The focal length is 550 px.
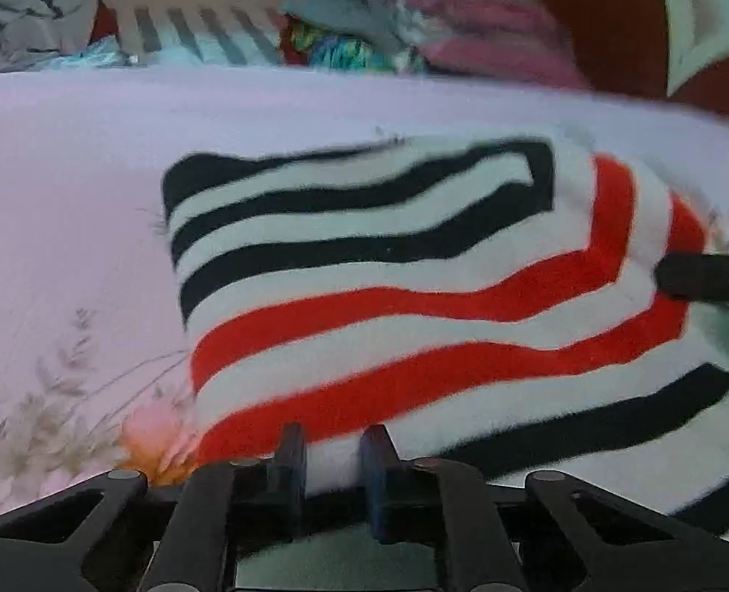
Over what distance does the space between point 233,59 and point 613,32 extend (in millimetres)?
998

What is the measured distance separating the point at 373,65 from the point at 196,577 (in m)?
1.121

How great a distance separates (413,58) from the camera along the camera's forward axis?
0.994 meters

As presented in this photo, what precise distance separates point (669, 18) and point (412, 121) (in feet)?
3.621

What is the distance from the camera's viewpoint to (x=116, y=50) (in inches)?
40.45

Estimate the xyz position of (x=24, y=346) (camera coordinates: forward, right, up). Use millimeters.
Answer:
(202, -144, -21)

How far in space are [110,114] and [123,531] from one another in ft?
1.171

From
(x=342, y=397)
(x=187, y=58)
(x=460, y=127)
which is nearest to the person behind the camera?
(x=342, y=397)

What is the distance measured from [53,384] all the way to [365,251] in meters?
0.137

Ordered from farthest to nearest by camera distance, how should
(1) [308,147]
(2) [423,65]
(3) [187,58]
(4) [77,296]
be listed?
(3) [187,58] → (2) [423,65] → (1) [308,147] → (4) [77,296]

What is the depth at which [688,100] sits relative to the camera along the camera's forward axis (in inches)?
42.87

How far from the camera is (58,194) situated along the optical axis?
0.276 m

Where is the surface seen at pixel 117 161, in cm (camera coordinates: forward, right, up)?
(31.4, -15.4, 8.6)

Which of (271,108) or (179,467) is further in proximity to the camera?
(271,108)

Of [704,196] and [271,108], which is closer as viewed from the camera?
[271,108]

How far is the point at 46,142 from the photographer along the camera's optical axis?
12.25 inches

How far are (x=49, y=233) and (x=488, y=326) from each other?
0.729 ft

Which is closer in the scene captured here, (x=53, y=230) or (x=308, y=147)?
(x=53, y=230)

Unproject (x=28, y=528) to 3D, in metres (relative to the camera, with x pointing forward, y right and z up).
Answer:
(0.070, -0.053, -0.037)

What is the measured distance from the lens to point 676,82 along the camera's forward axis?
44.11 inches

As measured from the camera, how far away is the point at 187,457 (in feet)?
0.632

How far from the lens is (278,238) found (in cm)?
21.3

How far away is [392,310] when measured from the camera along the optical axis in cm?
18.8
